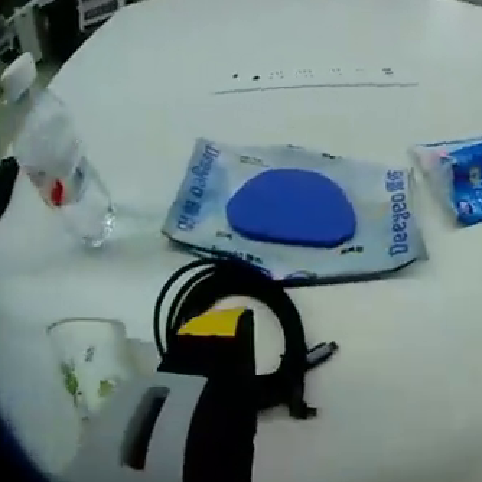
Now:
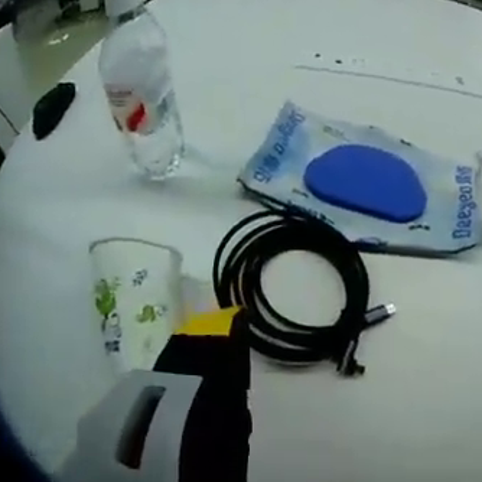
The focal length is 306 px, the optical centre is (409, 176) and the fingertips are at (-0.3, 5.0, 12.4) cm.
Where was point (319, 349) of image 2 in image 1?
[269, 396]
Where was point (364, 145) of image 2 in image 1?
[284, 168]
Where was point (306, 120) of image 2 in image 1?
[221, 154]
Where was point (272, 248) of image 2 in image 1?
[207, 299]
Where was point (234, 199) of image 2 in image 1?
[165, 253]
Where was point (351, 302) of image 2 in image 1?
[289, 345]
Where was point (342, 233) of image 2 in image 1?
[270, 271]
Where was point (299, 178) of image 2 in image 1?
[222, 218]
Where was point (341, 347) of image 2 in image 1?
[288, 392]
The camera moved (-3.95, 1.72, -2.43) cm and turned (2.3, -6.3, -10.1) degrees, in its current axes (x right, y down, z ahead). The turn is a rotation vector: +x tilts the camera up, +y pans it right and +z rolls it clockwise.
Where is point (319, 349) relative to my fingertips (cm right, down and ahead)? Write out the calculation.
In image 1: (269, 396)
Lens distortion: too large to triangulate
Depth by eye ≈ 16.6 cm
Right of the camera ≈ -5.8 cm
Down from the camera ≈ 11.0 cm
Offset = (right, down, depth) - fingertips = (-5.8, 11.0, 16.6) - (-0.3, 5.0, 12.4) = (-5.5, 6.0, 4.2) cm
Between the fingers? no
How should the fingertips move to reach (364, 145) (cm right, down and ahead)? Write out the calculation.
In image 1: (284, 168)
Lens distortion: too large to triangulate
Depth by eye ≈ 30.0 cm
Right of the camera ≈ -4.5 cm
Down from the camera ≈ -3.2 cm
Offset = (right, down, depth) - fingertips = (-4.5, -3.2, 30.0) - (-0.3, 5.0, 12.4) = (-4.2, -8.2, 17.6) cm
Between the fingers? no
